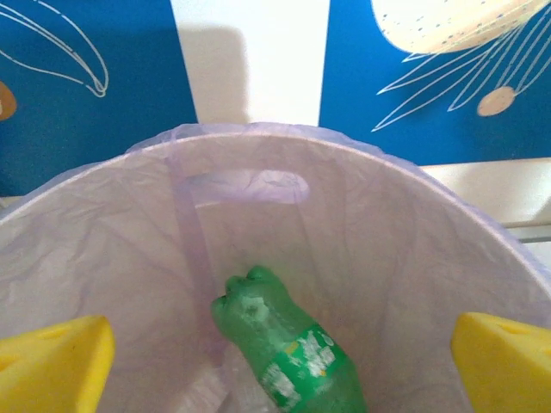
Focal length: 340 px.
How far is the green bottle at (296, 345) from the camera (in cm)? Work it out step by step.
Real span ≈ 5.3 cm
Endpoints: (255, 377), (321, 327)
Apparent span = √((321 - 255)² + (377 - 327)²) = 83 px
Distance from the camera = focal length · real span / apparent span = 340 · 5.3 / 83 = 21.7 cm
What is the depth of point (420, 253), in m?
0.183
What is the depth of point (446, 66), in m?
0.316
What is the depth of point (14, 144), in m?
0.341
